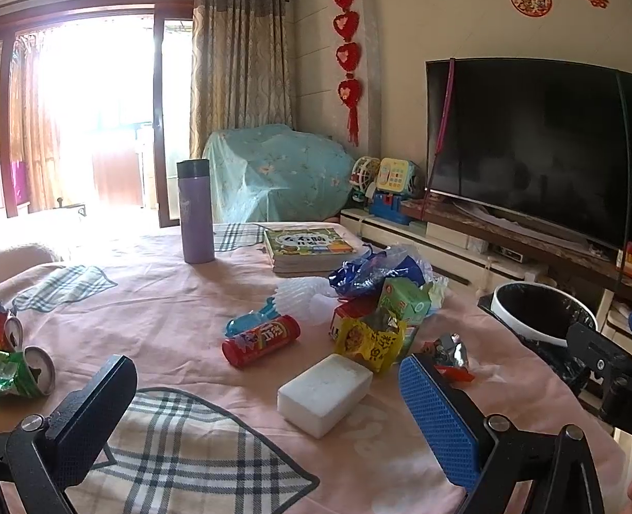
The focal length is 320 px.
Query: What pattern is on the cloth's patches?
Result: Plaid checks
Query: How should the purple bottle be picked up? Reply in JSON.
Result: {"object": "purple bottle", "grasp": "around the middle of the body", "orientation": "keep upright", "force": "firm but gentle"}
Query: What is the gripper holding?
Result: The grippers in view aren't holding anything.
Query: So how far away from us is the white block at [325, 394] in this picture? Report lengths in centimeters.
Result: 24
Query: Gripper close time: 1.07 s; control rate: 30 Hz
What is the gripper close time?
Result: The gripper close time is 1.07 s.
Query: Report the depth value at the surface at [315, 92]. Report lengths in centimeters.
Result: 247
